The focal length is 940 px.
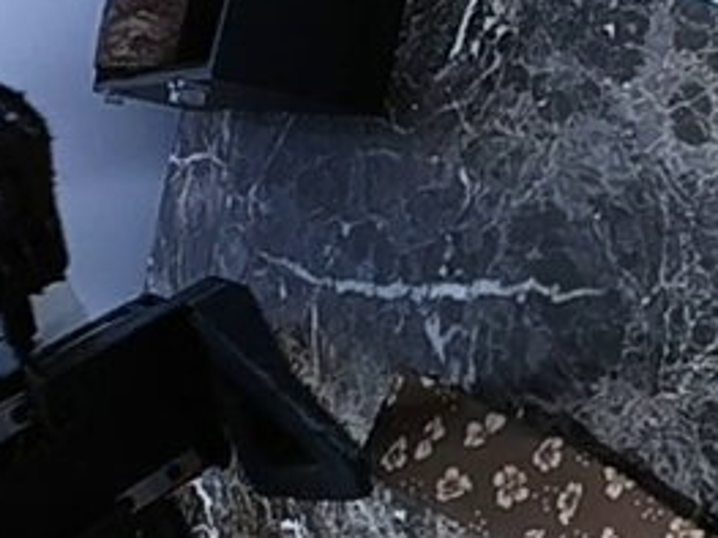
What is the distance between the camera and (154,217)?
2.548 ft

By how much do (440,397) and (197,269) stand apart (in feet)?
1.177

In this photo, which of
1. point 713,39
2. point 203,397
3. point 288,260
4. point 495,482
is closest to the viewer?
point 713,39

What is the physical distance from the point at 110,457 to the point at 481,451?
0.107m

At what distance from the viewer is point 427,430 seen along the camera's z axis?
0.926 ft

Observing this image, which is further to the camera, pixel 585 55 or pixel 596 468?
pixel 585 55

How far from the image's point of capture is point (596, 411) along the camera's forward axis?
24.2cm

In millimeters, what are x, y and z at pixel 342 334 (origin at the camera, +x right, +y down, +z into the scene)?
(-7, 28, 396)

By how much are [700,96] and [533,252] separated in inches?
2.98

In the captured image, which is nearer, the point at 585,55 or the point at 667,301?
the point at 667,301

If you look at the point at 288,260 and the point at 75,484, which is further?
the point at 288,260

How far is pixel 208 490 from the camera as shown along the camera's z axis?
1.751ft

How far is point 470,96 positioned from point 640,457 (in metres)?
0.153

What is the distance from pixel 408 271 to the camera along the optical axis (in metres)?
0.350

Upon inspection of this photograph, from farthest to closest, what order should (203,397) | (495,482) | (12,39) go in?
(12,39) → (203,397) → (495,482)

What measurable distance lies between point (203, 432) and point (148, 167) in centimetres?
51.4

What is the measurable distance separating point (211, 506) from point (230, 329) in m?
0.296

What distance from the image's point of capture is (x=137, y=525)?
269mm

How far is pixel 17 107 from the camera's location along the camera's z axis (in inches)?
8.63

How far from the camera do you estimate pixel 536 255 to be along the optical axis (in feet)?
0.915

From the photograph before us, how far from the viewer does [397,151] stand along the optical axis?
37.4cm

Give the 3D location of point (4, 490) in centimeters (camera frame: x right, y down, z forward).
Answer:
(-10.0, 5.9, 24.3)

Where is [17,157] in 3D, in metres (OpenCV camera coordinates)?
(-0.085, -0.028, 0.222)
